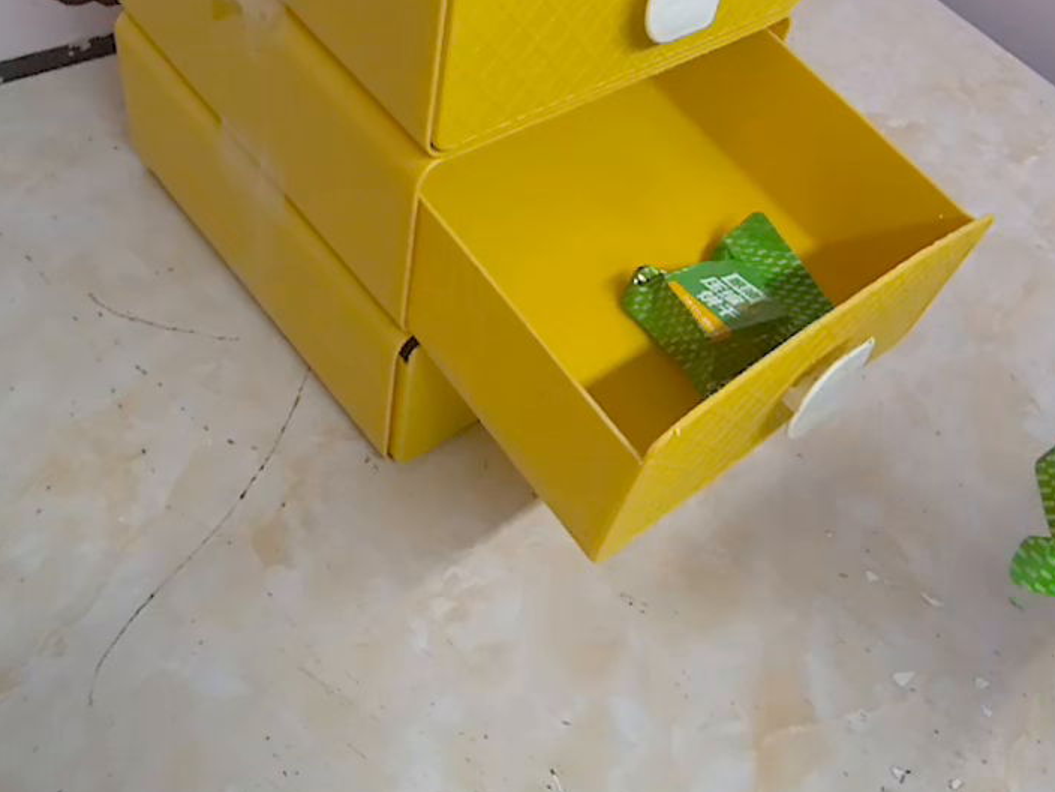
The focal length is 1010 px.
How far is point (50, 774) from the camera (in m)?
0.316
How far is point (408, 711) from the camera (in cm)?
35.4
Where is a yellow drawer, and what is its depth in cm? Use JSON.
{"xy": [357, 350], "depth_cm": 37.2}
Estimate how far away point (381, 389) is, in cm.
37.3
